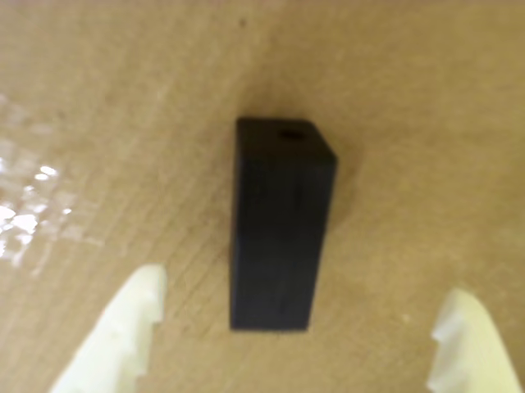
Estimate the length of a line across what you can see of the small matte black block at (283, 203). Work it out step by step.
Physical size ≈ 4.5 cm
Endpoints: (278, 330), (287, 120)
Size in the image = √((287 - 278)² + (330 - 120)²) = 210 px
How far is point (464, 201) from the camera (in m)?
0.17
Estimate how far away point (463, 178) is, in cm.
16.2
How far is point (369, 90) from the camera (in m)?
0.15
